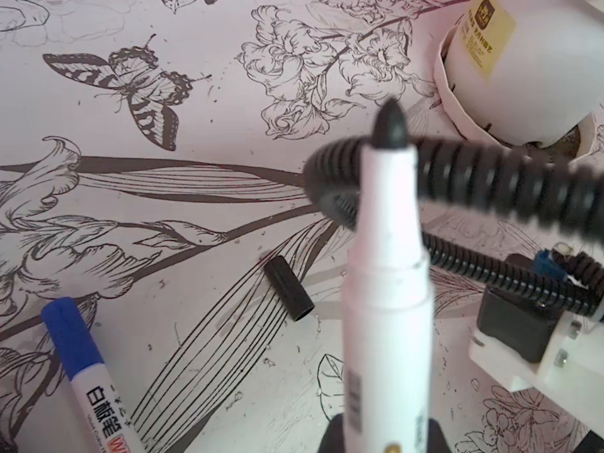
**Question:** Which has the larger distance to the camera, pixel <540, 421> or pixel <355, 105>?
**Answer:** Pixel <355, 105>.

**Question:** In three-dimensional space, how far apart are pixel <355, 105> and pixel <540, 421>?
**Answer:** Roughly 24.3 centimetres.

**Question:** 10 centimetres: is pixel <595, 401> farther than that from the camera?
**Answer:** Yes.

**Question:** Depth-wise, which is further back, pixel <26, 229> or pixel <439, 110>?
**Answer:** Pixel <439, 110>.

